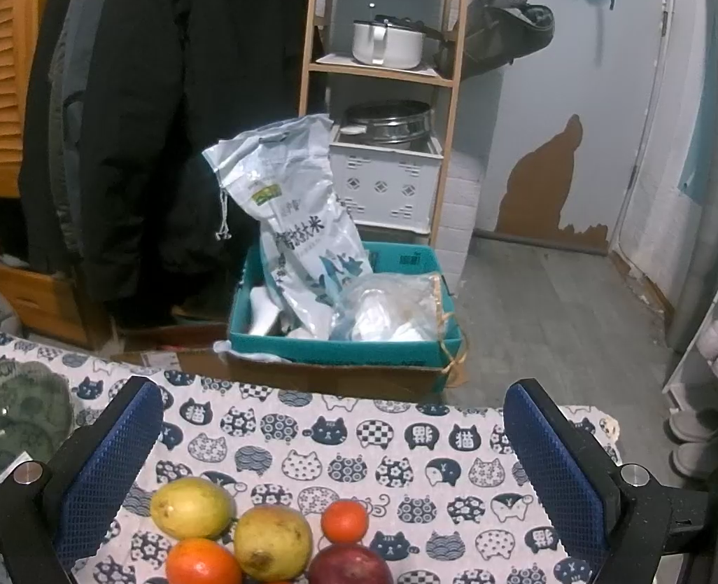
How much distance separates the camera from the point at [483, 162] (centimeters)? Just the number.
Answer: 111.0
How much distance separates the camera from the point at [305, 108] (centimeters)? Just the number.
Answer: 77.3
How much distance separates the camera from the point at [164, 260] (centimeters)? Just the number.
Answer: 75.8
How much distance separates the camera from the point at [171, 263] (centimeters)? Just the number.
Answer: 76.0
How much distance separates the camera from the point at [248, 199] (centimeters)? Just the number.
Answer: 59.7
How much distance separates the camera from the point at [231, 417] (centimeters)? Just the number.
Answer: 46.0
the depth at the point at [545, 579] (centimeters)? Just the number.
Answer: 32.9
